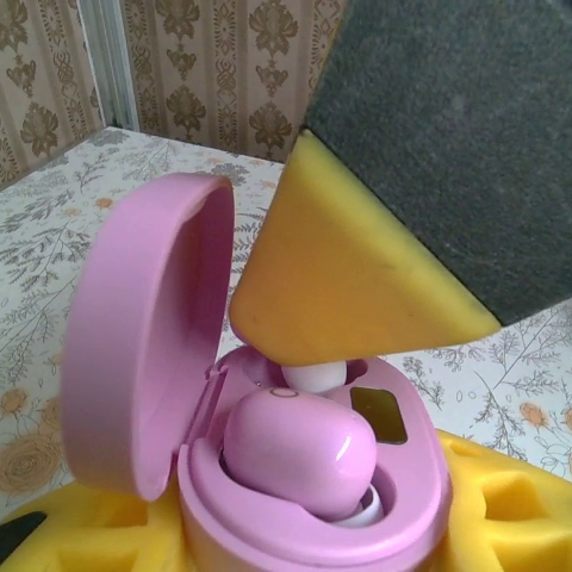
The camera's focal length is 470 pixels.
Question: The lid is the target. Which way does the seated earbud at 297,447 have to move in the image to reach it, right or left?
Answer: left

Question: Judging by the image, which way, down or up, should the lid go to reach the seated earbud?
Answer: down

Question: Which way across the photo must the pink charging case at 120,372 be dragged so that it reaches the seated earbud? Answer right or left.
Answer: right

